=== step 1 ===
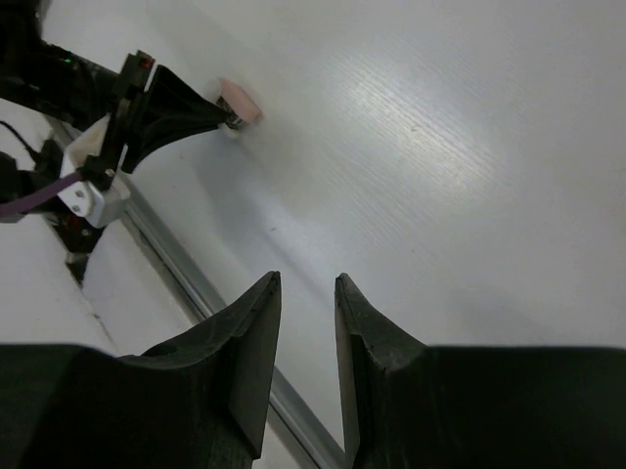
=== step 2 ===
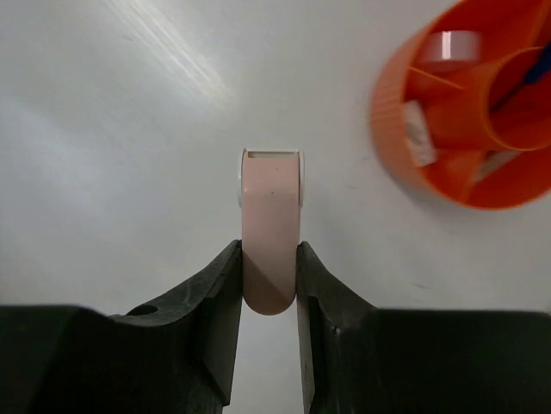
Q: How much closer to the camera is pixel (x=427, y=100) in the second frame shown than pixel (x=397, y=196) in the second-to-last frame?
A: 2.9 inches
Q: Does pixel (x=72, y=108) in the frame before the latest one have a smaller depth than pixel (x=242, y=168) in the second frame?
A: nope
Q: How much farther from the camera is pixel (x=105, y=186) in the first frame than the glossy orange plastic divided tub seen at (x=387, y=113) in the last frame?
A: 1.5 inches
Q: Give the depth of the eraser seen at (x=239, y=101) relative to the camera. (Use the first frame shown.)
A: around 16.1 inches
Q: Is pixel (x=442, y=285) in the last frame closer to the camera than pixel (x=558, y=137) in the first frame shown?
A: nope
